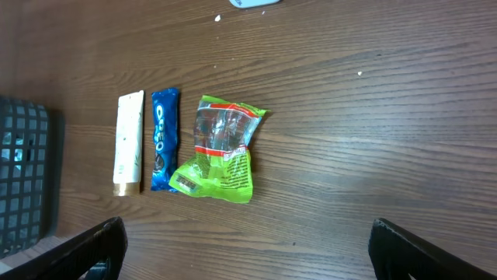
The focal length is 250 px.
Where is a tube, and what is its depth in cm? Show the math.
Location: (126, 162)
Edge pixels: (126, 195), (131, 93)
Size in the image = sqrt((131 - 126)^2 + (195 - 93)^2) = 102 px
Real size: about 21.1 cm
Distance from the camera = focal length * real size / size in the image = 250 * 21.1 / 102 = 51.7 cm
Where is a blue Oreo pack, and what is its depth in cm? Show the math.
Location: (165, 98)
Edge pixels: (164, 189), (165, 89)
Size in the image = sqrt((165 - 164)^2 + (189 - 89)^2) = 100 px
Real size: about 18.5 cm
Distance from the camera = focal length * real size / size in the image = 250 * 18.5 / 100 = 46.2 cm
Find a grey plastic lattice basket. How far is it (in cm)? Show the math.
Location: (32, 124)
Edge pixels: (31, 103), (31, 245)
Size in the image = 245 - 103 = 142 px
Real size: about 33.5 cm
Distance from the camera = focal length * real size / size in the image = 250 * 33.5 / 142 = 59.0 cm
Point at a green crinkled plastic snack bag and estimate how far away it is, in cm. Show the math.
Location: (214, 175)
Edge pixels: (209, 196), (229, 103)
Size in the image = sqrt((229 - 209)^2 + (196 - 103)^2) = 95 px
Real size: about 14.8 cm
Distance from the camera = focal length * real size / size in the image = 250 * 14.8 / 95 = 38.9 cm
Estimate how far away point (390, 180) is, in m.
0.323
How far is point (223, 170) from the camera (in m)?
0.392
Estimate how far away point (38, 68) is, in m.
0.736
